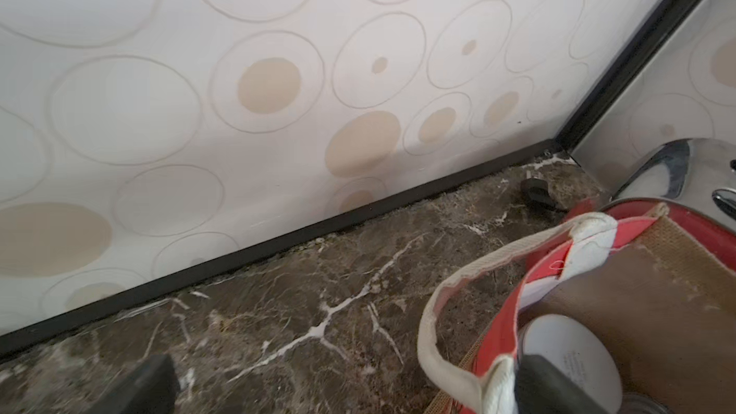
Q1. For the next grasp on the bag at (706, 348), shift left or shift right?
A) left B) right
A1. B

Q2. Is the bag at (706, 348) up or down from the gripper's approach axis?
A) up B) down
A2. B

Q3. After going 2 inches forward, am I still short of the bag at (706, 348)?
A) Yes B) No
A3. A

